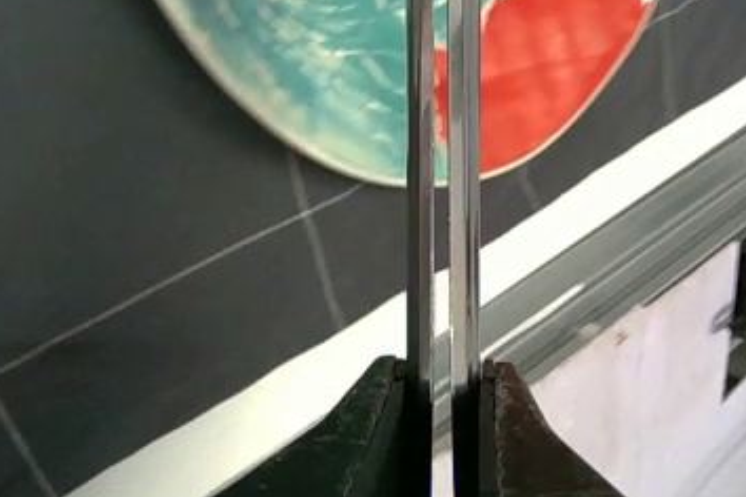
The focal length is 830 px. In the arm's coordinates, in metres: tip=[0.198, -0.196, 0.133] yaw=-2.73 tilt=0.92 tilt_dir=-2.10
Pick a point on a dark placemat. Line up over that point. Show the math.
Dark placemat: pixel (152, 255)
Spot straight below the gripper: (147, 233)
Gap right in the image: about 0.000 m
Gap up in the image: about -0.007 m
Image right, in the arm's axes = (cos(yaw), sin(yaw)) = (cos(-2.73), sin(-2.73)) = (-0.916, -0.400)
Image up, in the arm's axes = (-sin(yaw), cos(yaw)) = (0.400, -0.916)
Move = gap right * image right + gap up * image up = 0.000 * (-0.916, -0.400) + (-0.007) * (0.400, -0.916) = (-0.003, 0.006) m
Goal = tip + move = (0.198, -0.196) + (-0.003, 0.006) = (0.195, -0.190) m
Length of the move = sqrt((-0.003)^2 + 0.006^2) = 0.007 m
Lined up before moving (within 0.02 m)? 0.007 < 0.02, so yes
